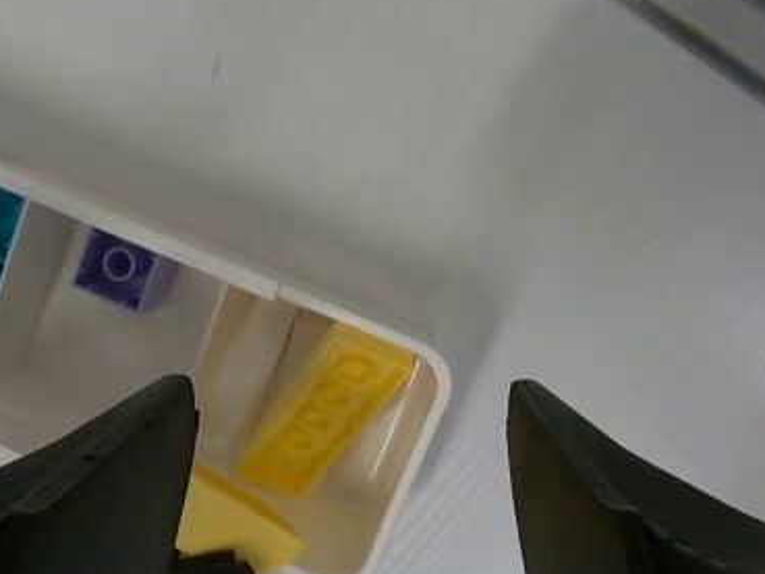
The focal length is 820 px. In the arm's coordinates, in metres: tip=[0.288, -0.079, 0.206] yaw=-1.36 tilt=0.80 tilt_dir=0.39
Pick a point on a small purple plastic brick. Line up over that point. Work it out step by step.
Small purple plastic brick: pixel (119, 270)
Where the gripper would land: (449, 301)
Gap right in the picture ~ -0.131 m
Gap up in the picture ~ 0.013 m
Picture right, in the arm's axes = (cos(yaw), sin(yaw)) = (cos(-1.36), sin(-1.36)) = (0.209, -0.978)
Picture up, in the arm's axes = (-sin(yaw), cos(yaw)) = (0.978, 0.209)
Move = gap right * picture right + gap up * picture up = -0.131 * (0.209, -0.978) + 0.013 * (0.978, 0.209) = (-0.015, 0.131) m
Target = tip + move = (0.288, -0.079) + (-0.015, 0.131) = (0.273, 0.052) m
Length of the move = sqrt((-0.015)**2 + 0.131**2) = 0.132 m
Lined up already (within 0.02 m)? 0.132 >= 0.02, so no
